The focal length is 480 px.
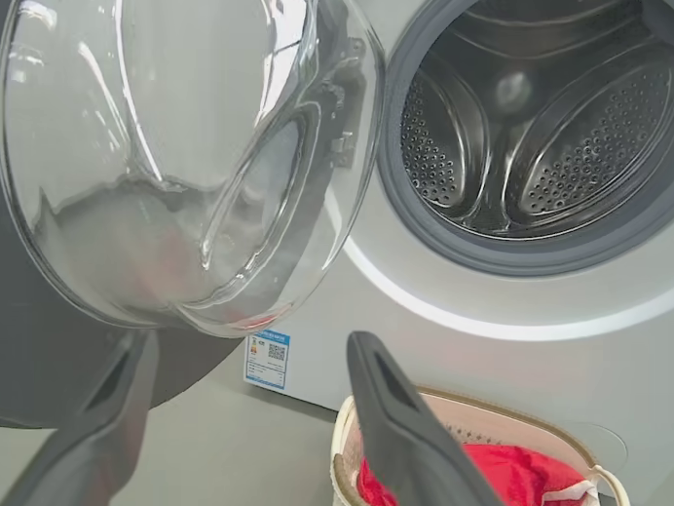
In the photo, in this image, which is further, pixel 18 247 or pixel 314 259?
pixel 314 259

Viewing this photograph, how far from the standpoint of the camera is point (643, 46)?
2.469 ft

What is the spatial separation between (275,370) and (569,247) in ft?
1.35

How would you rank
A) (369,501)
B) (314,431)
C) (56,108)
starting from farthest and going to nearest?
(314,431) → (369,501) → (56,108)

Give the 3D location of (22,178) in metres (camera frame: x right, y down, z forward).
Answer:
(-0.149, -0.036, 0.211)

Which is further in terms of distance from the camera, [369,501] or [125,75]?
[369,501]

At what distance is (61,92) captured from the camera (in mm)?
211

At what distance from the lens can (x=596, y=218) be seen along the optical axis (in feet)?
1.87

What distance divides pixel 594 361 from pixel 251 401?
463 millimetres

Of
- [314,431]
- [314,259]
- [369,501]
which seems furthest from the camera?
[314,431]

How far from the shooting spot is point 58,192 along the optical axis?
22.1 centimetres

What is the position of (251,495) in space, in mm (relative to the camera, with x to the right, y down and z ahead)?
(-105, 312, 573)

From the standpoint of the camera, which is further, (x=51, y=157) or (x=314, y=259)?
(x=314, y=259)

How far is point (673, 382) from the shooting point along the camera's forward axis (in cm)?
56.7

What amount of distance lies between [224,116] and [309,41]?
74 millimetres

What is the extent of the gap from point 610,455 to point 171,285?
0.61 meters

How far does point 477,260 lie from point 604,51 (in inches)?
16.39

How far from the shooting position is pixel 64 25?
0.683 ft

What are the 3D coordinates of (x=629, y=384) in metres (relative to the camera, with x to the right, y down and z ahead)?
(0.334, 0.153, 0.579)

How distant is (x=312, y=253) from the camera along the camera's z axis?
365 millimetres

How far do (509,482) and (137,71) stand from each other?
56.6cm

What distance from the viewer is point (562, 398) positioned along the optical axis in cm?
60.4

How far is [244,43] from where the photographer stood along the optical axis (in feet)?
0.88
